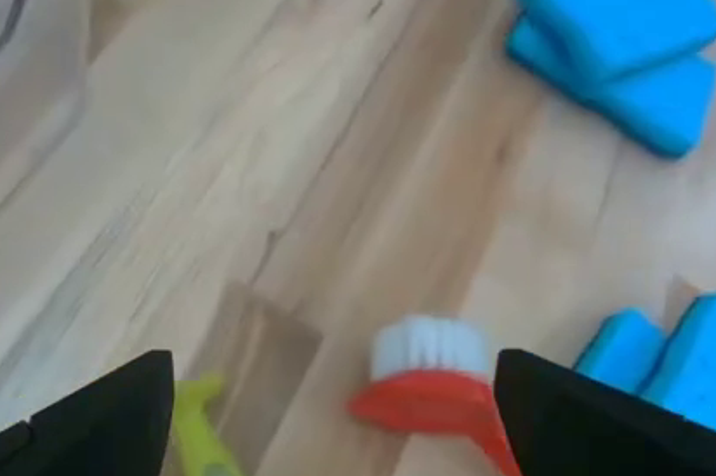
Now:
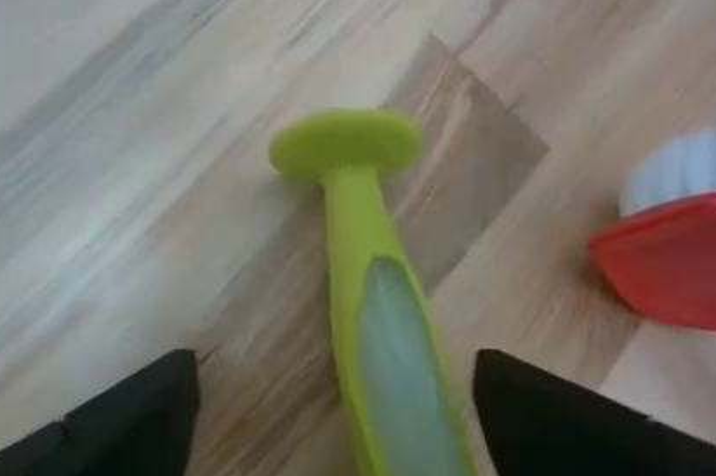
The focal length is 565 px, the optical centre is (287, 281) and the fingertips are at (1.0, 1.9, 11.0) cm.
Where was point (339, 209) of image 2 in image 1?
[182, 438]
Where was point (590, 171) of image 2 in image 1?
[354, 339]
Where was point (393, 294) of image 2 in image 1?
out of view
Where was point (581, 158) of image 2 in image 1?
[345, 334]
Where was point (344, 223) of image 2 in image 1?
[192, 444]
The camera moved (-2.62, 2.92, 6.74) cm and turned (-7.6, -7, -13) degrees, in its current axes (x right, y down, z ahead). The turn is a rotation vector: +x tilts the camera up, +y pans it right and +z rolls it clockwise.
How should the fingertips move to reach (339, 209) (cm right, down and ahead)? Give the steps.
Match in image 1: (182, 438)
Lens distortion: small
With the camera's turn undone = (182, 438) rotated by (7.6, 7, 13) degrees = (231, 340)
Parallax in y = 340 - 209 = 131 px
Pixels from centre = 340 - 281 = 59 px
Depth = (focal length * move down - pixels from centre * move ahead) / parallax = (565 * 2.92 - 59 * 6.74) / 131 = (1649.8 - 397.66) / 131 = 1252.14 / 131 = 9.6 cm
Right of the camera = (x - centre x) * depth / focal length = (339 - 287) * 9.6 / 565 = 0.9 cm
Down from the camera = (y - centre y) * depth / focal length = (209 - 281) * 9.6 / 565 = -1.2 cm
Offset = (right, down, depth) - fingertips = (0.9, -1.2, 9.6) - (1.0, 1.9, 11.0) = (-0.1, -3.1, -1.4) cm
If I closed now, would that point be between the fingertips? no
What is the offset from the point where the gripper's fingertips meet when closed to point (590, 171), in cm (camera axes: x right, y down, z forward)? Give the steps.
Match in image 1: (354, 339)
Lens distortion: small
With the camera's turn undone = (354, 339) rotated by (7.6, 7, 13) degrees = (418, 286)
Parallax in x = 418 - 590 = -172 px
Pixels from centre = 418 - 287 = 131 px
Depth = (focal length * move right - pixels from centre * move ahead) / parallax = (565 * (-2.62) - 131 * 6.74) / (-172) = (-1480.3 - 882.94) / (-172) = -2363.24 / (-172) = 13.7 cm
Right of the camera = (x - centre x) * depth / focal length = (590 - 287) * 13.7 / 565 = 7.3 cm
Down from the camera = (y - centre y) * depth / focal length = (171 - 281) * 13.7 / 565 = -2.7 cm
Offset = (right, down, depth) - fingertips = (7.3, -2.7, 13.7) - (1.0, 1.9, 11.0) = (6.3, -4.6, 2.7) cm
If I closed now, would that point be between the fingertips? no
